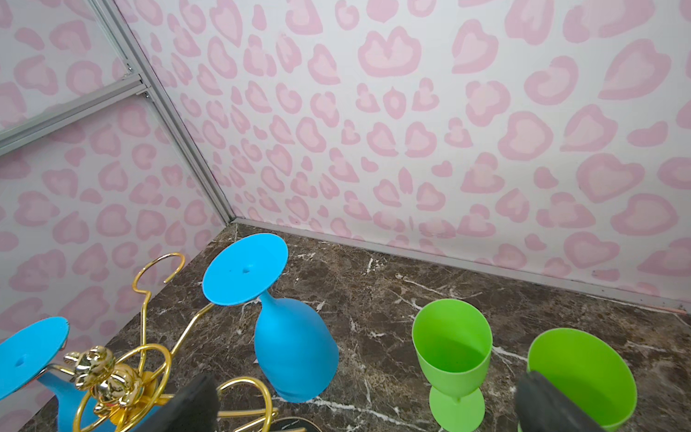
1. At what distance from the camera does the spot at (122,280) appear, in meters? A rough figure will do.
0.78 m
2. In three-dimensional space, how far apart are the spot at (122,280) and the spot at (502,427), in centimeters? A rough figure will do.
84 cm
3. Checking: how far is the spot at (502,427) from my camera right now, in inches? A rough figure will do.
15 in
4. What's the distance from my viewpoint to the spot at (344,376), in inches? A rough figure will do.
20 in
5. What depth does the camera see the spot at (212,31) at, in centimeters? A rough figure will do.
60 cm
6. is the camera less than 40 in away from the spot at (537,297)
yes
